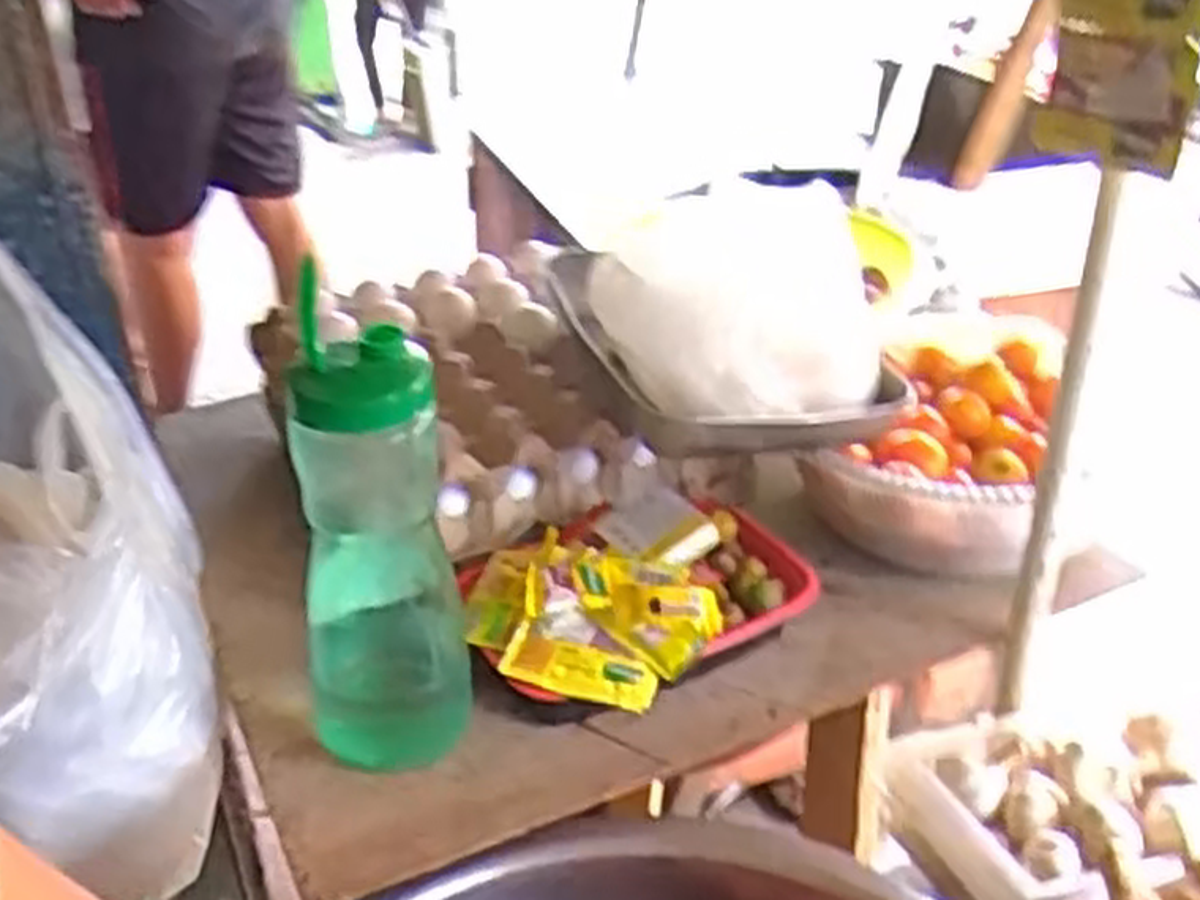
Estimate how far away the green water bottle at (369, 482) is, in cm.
64.4
